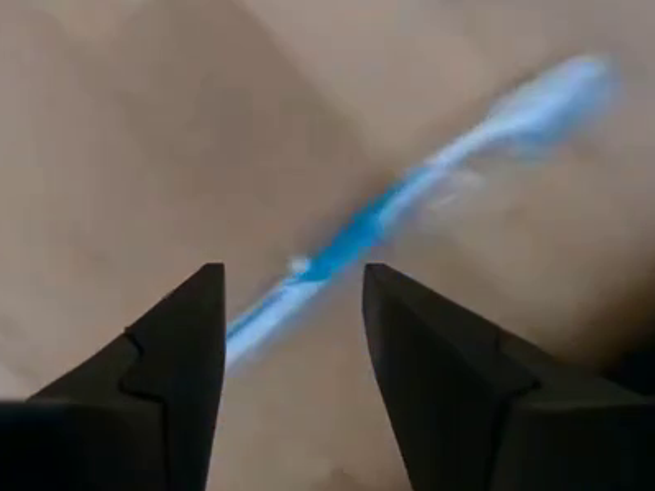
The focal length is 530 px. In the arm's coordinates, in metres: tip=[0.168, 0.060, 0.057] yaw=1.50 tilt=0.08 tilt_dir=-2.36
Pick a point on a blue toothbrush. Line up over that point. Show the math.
Blue toothbrush: pixel (375, 220)
Spot straight below the gripper: (295, 191)
Gap right in the image: about 0.027 m
Gap up in the image: about -0.009 m
Image right, in the arm's axes = (cos(yaw), sin(yaw)) = (cos(1.50), sin(1.50)) = (0.071, 0.997)
Image up, in the arm's axes = (-sin(yaw), cos(yaw)) = (-0.997, 0.071)
Move = gap right * image right + gap up * image up = 0.027 * (0.071, 0.997) + (-0.009) * (-0.997, 0.071) = (0.011, 0.026) m
Goal = tip + move = (0.168, 0.060) + (0.011, 0.026) = (0.179, 0.086) m
Distance to move = sqrt(0.011^2 + 0.026^2) = 0.028 m
Lined up before the move (within 0.02 m)? 0.028 >= 0.02, so no
